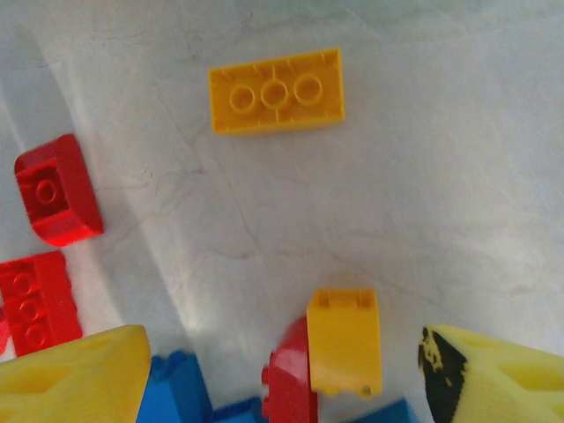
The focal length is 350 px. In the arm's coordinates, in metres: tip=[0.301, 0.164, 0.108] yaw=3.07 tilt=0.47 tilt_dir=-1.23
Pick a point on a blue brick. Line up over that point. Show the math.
Blue brick: pixel (174, 397)
Spot straight below the gripper: (318, 273)
Offset right in the picture ≈ -0.072 m
Offset up in the picture ≈ -0.062 m
Picture right, in the arm's axes = (cos(yaw), sin(yaw)) = (cos(3.07), sin(3.07)) = (-0.997, 0.072)
Picture up, in the arm's axes = (-sin(yaw), cos(yaw)) = (-0.072, -0.997)
Move = offset right × picture right + offset up × picture up = -0.072 × (-0.997, 0.072) + (-0.062) × (-0.072, -0.997) = (0.076, 0.057) m
Goal = tip + move = (0.301, 0.164) + (0.076, 0.057) = (0.377, 0.221) m
Distance to move = √(0.076² + 0.057²) = 0.095 m
Already lined up (within 0.02 m)? 0.095 ≥ 0.02, so no
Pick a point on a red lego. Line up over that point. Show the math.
Red lego: pixel (51, 175)
Spot straight below the gripper: (318, 273)
Offset right in the picture ≈ -0.150 m
Offset up in the picture ≈ 0.054 m
Picture right, in the arm's axes = (cos(yaw), sin(yaw)) = (cos(3.07), sin(3.07)) = (-0.997, 0.072)
Picture up, in the arm's axes = (-sin(yaw), cos(yaw)) = (-0.072, -0.997)
Move = offset right × picture right + offset up × picture up = -0.150 × (-0.997, 0.072) + 0.054 × (-0.072, -0.997) = (0.146, -0.065) m
Goal = tip + move = (0.301, 0.164) + (0.146, -0.065) = (0.447, 0.099) m
Distance to move = √(0.146² + (-0.065)²) = 0.160 m
Already lined up (within 0.02 m)? 0.160 ≥ 0.02, so no
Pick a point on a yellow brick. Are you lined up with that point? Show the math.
Yellow brick: pixel (293, 92)
Spot straight below the gripper: (318, 273)
Offset right in the picture ≈ -0.009 m
Offset up in the picture ≈ 0.090 m
Picture right, in the arm's axes = (cos(yaw), sin(yaw)) = (cos(3.07), sin(3.07)) = (-0.997, 0.072)
Picture up, in the arm's axes = (-sin(yaw), cos(yaw)) = (-0.072, -0.997)
Move = offset right × picture right + offset up × picture up = -0.009 × (-0.997, 0.072) + 0.090 × (-0.072, -0.997) = (0.002, -0.090) m
Goal = tip + move = (0.301, 0.164) + (0.002, -0.090) = (0.303, 0.074) m
Distance to move = √(0.002² + (-0.090)²) = 0.090 m
Lined up (within 0.02 m)? 0.090 ≥ 0.02, so no
